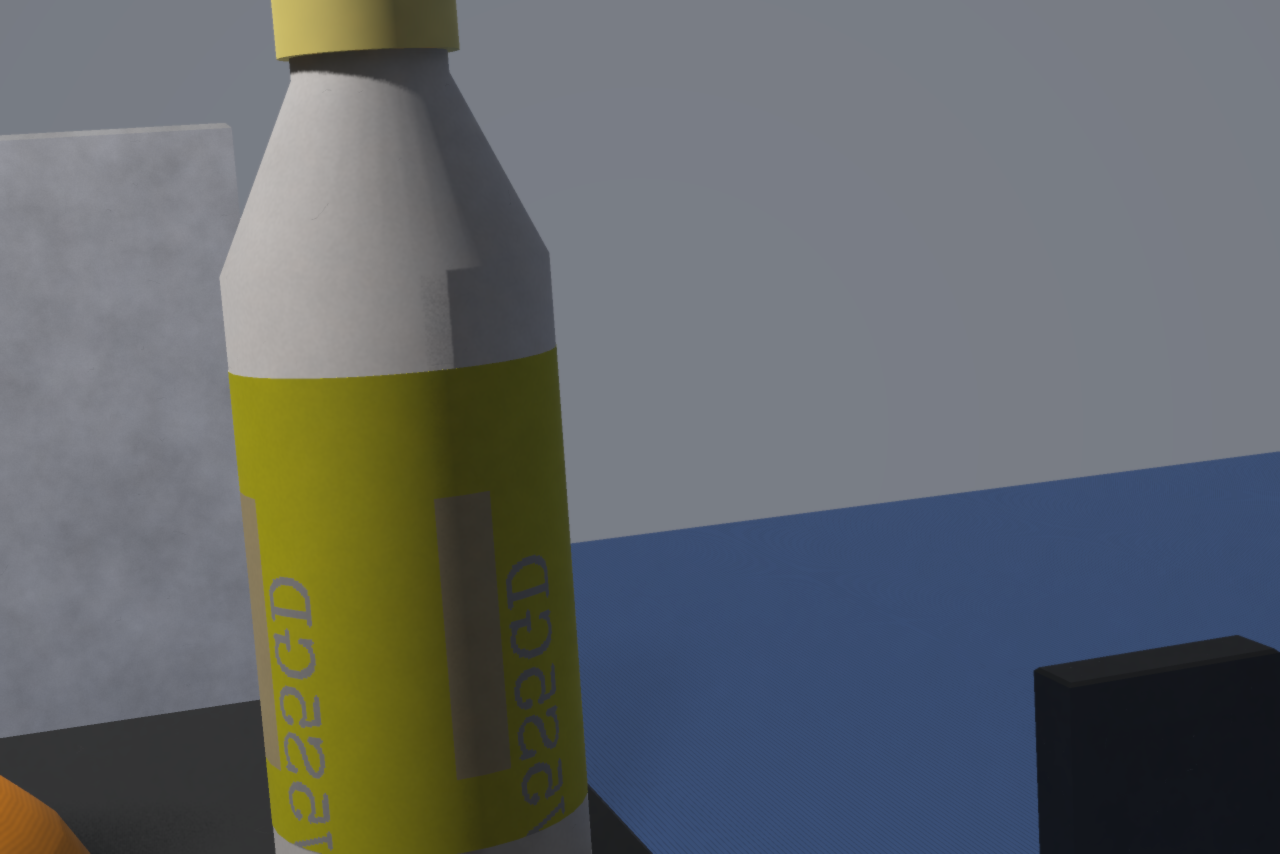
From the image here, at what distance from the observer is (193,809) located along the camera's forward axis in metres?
0.369

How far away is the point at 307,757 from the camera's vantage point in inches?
11.72

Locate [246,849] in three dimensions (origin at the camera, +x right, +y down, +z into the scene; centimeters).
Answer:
(-7.4, 7.9, 34.5)

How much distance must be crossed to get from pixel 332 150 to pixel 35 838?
12.4 centimetres

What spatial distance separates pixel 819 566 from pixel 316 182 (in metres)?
4.230

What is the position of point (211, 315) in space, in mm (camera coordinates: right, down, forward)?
(-322, -84, 1379)

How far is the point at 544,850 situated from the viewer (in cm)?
30.4

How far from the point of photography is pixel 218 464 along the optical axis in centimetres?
139.4

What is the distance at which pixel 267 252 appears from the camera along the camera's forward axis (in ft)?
0.944

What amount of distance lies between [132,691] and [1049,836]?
0.974 metres

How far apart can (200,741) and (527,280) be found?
17.1 cm

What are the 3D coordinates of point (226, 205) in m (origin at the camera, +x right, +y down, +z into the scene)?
(-0.309, -0.165, 1.373)

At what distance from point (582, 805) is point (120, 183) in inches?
44.22

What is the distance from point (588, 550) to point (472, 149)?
4540mm

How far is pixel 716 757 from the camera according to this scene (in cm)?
312.4

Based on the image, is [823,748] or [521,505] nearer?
[521,505]

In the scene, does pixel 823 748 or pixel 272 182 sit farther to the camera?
pixel 823 748

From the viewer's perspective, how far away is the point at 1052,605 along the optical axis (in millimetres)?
3970

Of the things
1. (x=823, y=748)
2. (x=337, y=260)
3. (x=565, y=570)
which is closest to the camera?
(x=337, y=260)

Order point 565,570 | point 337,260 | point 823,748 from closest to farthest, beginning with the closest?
point 337,260 → point 565,570 → point 823,748

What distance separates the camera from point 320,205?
0.285 metres

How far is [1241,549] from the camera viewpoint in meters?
4.367
